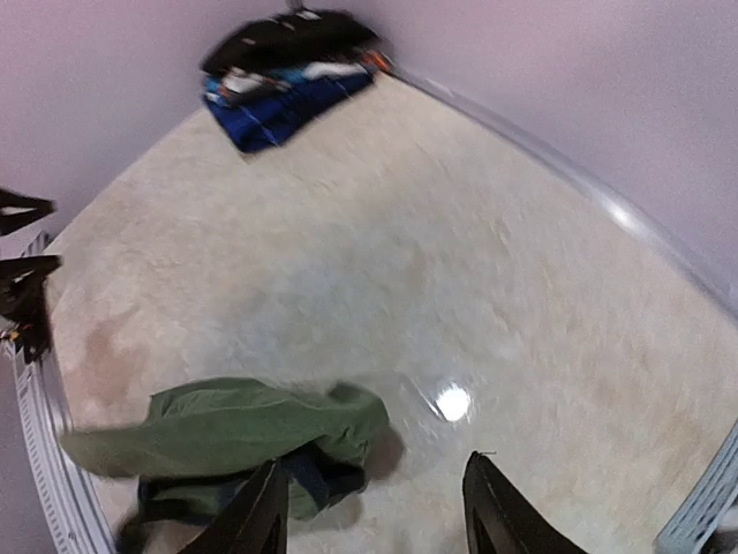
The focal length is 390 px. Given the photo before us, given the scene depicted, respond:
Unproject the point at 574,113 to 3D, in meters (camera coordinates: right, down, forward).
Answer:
(0.236, -0.187, 0.388)

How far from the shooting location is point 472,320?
0.377 meters

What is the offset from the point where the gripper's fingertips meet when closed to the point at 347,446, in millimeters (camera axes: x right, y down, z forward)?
(-20, 88, 212)

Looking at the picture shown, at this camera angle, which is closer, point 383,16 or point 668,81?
point 668,81

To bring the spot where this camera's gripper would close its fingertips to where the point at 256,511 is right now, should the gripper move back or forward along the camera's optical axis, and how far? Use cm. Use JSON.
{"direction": "back", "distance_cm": 2.6}

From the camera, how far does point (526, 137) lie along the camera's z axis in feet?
1.551

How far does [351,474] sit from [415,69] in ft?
1.897

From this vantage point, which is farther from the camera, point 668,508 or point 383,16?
point 383,16

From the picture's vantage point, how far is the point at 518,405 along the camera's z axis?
32.9 cm

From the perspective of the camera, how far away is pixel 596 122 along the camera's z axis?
0.370m

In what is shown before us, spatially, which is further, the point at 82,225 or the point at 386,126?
the point at 82,225

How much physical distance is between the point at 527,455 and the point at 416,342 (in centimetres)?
15.2

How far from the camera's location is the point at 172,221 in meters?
0.538

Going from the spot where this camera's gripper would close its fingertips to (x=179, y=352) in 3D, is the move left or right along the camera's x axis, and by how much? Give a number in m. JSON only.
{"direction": "left", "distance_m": 0.231}

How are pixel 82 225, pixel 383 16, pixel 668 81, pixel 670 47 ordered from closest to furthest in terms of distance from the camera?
pixel 670 47 → pixel 668 81 → pixel 383 16 → pixel 82 225

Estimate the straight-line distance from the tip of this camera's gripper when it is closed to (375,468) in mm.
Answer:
267

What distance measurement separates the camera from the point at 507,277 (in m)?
0.389

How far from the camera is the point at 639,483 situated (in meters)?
0.266

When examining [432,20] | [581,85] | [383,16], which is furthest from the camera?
[383,16]

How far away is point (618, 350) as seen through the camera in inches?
12.91

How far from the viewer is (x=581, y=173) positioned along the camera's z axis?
43.3cm

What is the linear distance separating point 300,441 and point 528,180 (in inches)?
14.91

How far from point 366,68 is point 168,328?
18.55 inches

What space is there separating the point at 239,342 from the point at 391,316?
0.172 metres

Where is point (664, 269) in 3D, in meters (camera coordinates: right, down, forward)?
(0.325, -0.007, 0.351)

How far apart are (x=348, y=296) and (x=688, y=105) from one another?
397 millimetres

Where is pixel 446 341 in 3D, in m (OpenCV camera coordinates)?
(0.074, 0.063, 0.373)
